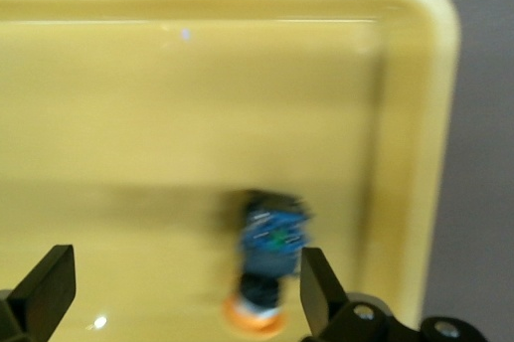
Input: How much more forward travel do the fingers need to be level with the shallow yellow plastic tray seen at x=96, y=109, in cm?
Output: Approx. 6.5 cm.
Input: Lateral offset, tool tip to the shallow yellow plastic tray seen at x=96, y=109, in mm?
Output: Best guess: 58 mm to the left.
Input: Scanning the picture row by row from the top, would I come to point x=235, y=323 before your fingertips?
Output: No.
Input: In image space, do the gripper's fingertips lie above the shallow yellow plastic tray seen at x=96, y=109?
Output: No.
